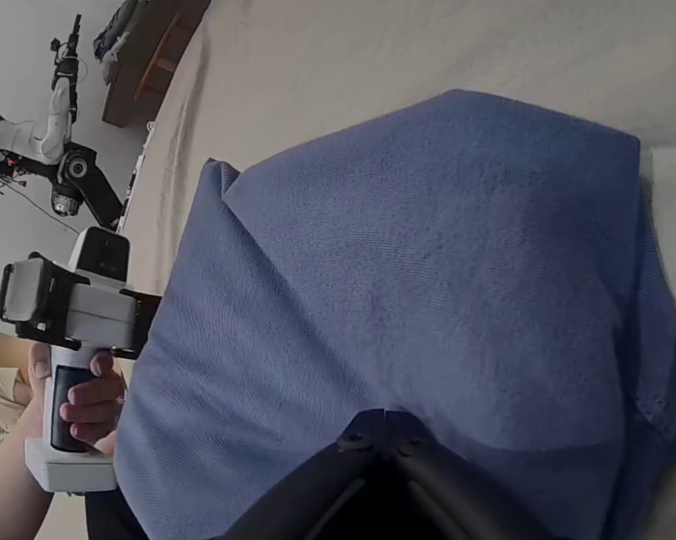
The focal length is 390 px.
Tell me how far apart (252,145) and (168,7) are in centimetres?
159.2

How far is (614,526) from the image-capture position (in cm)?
6.8

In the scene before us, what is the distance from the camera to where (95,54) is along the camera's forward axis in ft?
5.058

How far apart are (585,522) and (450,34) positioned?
0.187 meters

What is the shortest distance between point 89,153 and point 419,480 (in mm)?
1895

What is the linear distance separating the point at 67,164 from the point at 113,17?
2.635 ft

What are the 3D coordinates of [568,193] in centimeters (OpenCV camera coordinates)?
(5.8, -1.9, 8.5)

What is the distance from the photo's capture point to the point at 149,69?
1.358m

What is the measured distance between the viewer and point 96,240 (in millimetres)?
277

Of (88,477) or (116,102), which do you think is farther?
(116,102)

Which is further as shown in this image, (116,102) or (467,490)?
(116,102)

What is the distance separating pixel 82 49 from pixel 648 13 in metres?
2.703

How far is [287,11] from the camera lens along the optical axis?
35.3 centimetres

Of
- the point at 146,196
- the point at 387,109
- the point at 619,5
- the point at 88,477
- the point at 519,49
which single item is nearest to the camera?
the point at 619,5

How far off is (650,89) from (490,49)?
2.69 inches

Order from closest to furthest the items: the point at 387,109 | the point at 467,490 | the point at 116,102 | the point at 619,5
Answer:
the point at 467,490 → the point at 619,5 → the point at 387,109 → the point at 116,102

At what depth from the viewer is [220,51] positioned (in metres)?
0.574

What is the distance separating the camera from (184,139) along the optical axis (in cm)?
54.7

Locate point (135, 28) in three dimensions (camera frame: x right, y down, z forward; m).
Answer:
(-0.870, -0.964, 1.277)

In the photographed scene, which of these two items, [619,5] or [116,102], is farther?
[116,102]

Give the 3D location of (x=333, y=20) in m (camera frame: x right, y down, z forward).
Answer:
(-0.009, -0.185, 0.253)

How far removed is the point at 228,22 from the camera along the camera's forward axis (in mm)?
642

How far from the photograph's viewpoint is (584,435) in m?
0.073
